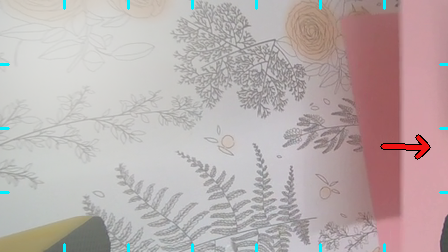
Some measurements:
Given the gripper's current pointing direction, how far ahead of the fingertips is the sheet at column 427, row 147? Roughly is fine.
Looks like 8 centimeters.
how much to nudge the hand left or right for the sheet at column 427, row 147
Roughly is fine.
Estimate: 8 centimeters to the right.
